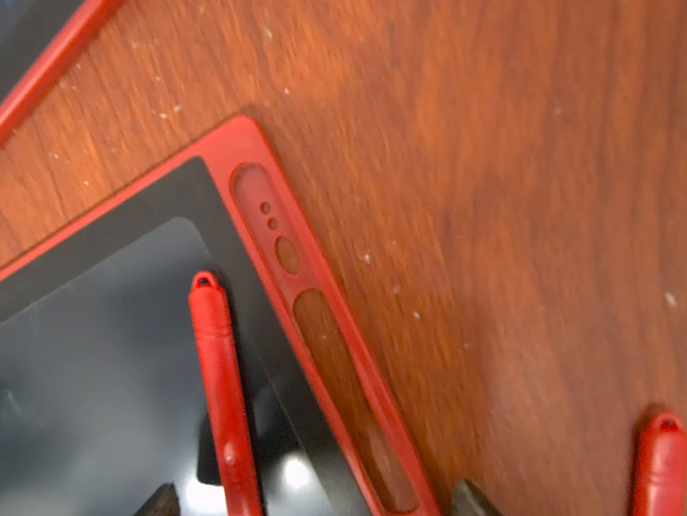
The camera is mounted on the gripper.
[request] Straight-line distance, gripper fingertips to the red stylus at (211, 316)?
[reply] About 5.3 cm.
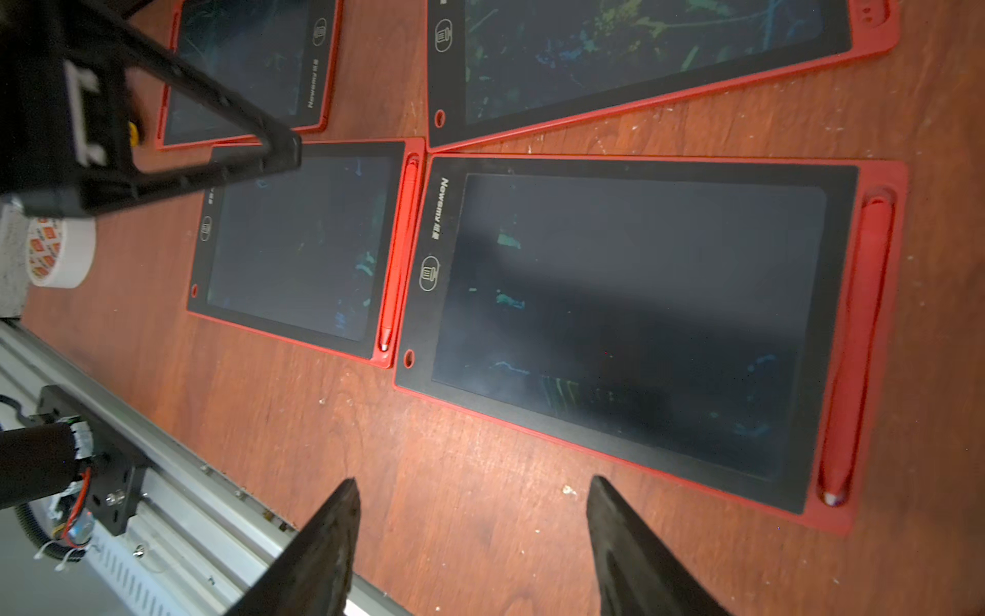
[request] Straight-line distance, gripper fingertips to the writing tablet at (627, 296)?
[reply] About 12.1 cm.
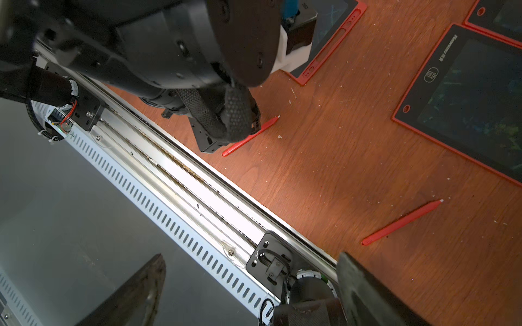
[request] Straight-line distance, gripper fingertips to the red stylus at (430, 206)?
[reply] About 28.4 cm.
